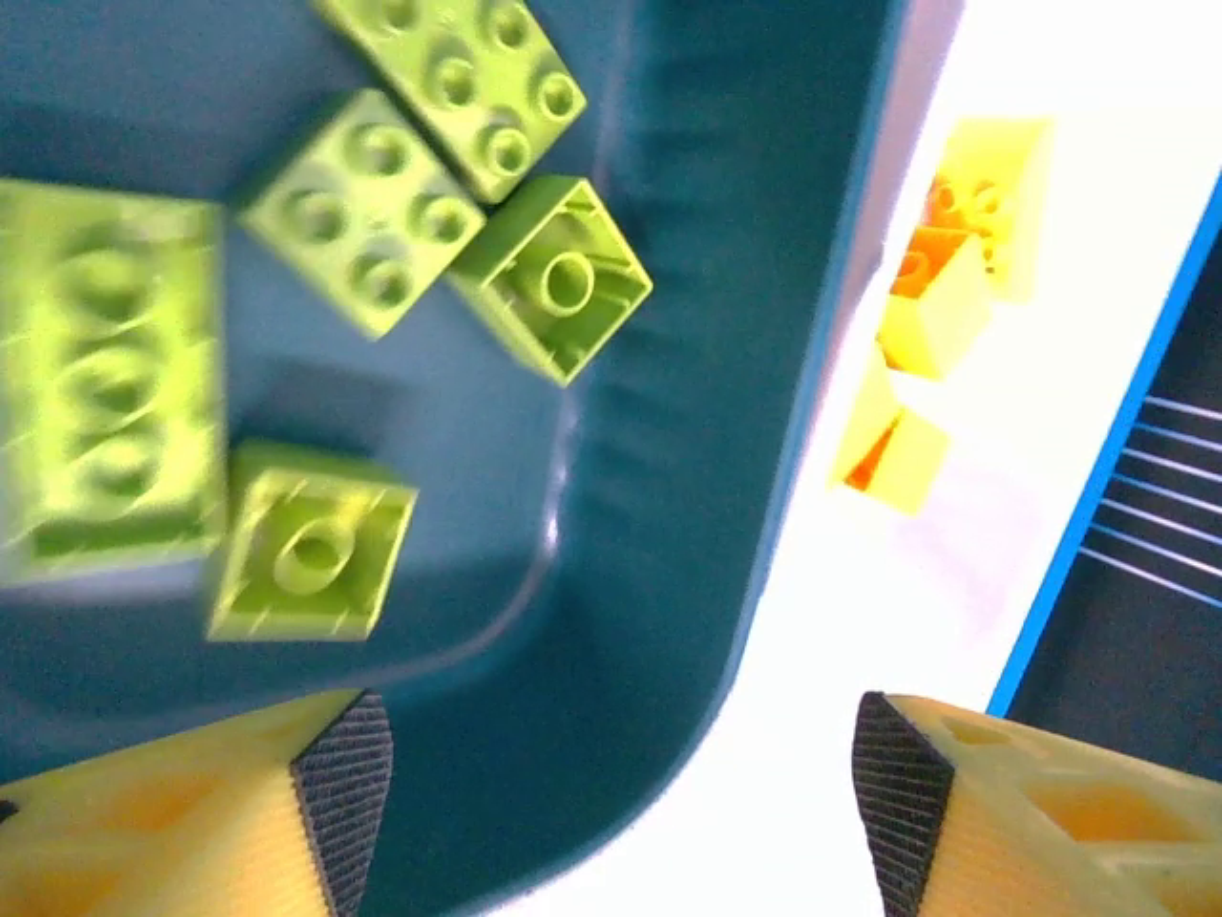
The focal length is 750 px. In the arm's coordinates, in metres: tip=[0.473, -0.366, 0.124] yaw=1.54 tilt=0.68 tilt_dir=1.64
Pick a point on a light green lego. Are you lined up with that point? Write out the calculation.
Light green lego: at (548, 276)
Where the gripper would land if it went straight down: (376, 505)
Gap right in the picture ≈ 0.043 m
Gap up in the picture ≈ 0.041 m
Picture right, in the arm's axes = (cos(yaw), sin(yaw)) = (cos(1.54), sin(1.54)) = (0.031, 1.000)
Picture up, in the arm's axes = (-sin(yaw), cos(yaw)) = (-1.000, 0.031)
Move = gap right * picture right + gap up * picture up = 0.043 * (0.031, 1.000) + 0.041 * (-1.000, 0.031) = (-0.040, 0.044) m
Goal = tip + move = (0.473, -0.366) + (-0.040, 0.044) = (0.433, -0.322) m
Distance to move = sqrt((-0.040)^2 + 0.044^2) = 0.059 m
Lined up (within 0.02 m)? 0.059 >= 0.02, so no
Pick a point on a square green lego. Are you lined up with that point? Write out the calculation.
Square green lego: at (363, 211)
Where the gripper would land if it went straight down: (376, 505)
Gap right in the picture ≈ 0.005 m
Gap up in the picture ≈ 0.056 m
Picture right, in the arm's axes = (cos(yaw), sin(yaw)) = (cos(1.54), sin(1.54)) = (0.031, 1.000)
Picture up, in the arm's axes = (-sin(yaw), cos(yaw)) = (-1.000, 0.031)
Move = gap right * picture right + gap up * picture up = 0.005 * (0.031, 1.000) + 0.056 * (-1.000, 0.031) = (-0.056, 0.007) m
Goal = tip + move = (0.473, -0.366) + (-0.056, 0.007) = (0.417, -0.359) m
Distance to move = sqrt((-0.056)^2 + 0.007^2) = 0.056 m
Lined up (within 0.02 m)? 0.056 >= 0.02, so no
